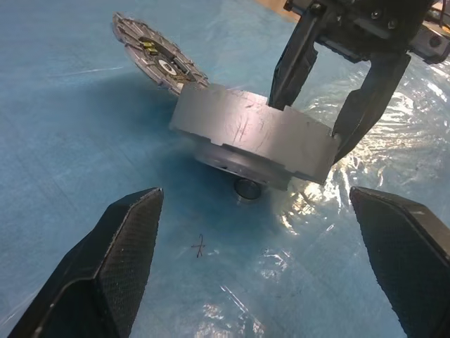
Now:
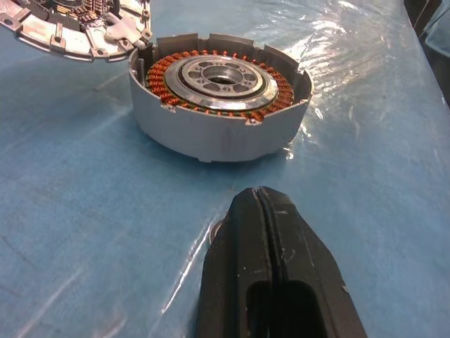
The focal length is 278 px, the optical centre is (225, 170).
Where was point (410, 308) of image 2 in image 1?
[356, 297]
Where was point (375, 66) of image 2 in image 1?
[426, 145]
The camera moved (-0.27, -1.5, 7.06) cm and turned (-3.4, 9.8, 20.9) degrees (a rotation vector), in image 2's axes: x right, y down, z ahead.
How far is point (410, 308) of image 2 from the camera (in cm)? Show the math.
Match in image 1: (356, 297)
Lens distortion: small
Corrected for the turn = (356, 297) rotated by (3.4, -9.8, -20.9) degrees = (330, 228)
Shift in x = 330 - 410 = -80 px
Pixels from centre = 330 - 225 = 105 px
Depth = (focal length * move right - pixels from centre * move ahead) / shift = (278 * (-0.27) - 105 * 7.06) / (-80) = (-75.06 - 741.3) / (-80) = -816.36 / (-80) = 10.2 cm
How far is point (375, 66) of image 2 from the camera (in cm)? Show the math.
Match in image 1: (426, 145)
Lens distortion: small
Corrected for the turn = (426, 145) rotated by (3.4, -9.8, -20.9) degrees = (342, 75)
Shift in x = 342 - 375 = -33 px
Pixels from centre = 342 - 225 = 117 px
Depth = (focal length * move right - pixels from centre * move ahead) / shift = (278 * (-0.27) - 117 * 7.06) / (-33) = (-75.06 - 826.02) / (-33) = -901.08 / (-33) = 27.3 cm
